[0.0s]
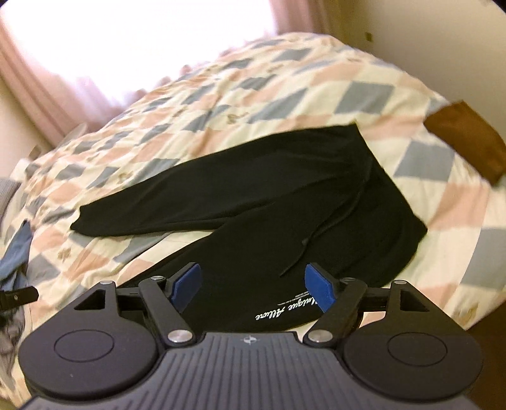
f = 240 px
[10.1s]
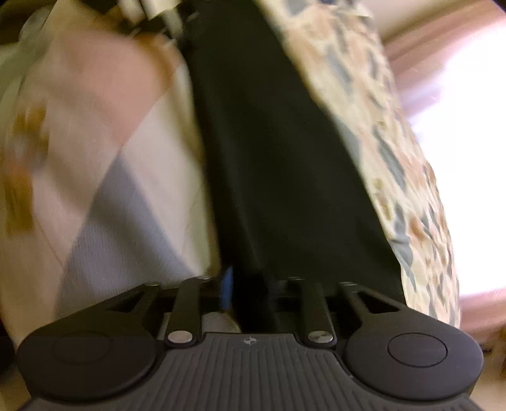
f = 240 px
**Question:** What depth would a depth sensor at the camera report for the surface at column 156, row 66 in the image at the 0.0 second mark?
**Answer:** 1476 millimeters

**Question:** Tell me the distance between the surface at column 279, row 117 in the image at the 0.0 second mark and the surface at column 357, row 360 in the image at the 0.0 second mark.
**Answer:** 677 millimeters

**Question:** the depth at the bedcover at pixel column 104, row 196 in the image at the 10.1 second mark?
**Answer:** 107 millimeters

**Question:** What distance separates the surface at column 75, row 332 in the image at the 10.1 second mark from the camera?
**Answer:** 48 millimeters

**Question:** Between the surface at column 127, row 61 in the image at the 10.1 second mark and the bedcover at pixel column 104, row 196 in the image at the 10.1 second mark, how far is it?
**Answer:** 129 millimeters

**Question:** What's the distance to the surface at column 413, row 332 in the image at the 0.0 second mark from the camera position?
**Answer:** 51 millimeters

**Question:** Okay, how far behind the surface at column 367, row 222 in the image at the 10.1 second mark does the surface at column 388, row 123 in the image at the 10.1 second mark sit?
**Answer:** 406 millimeters

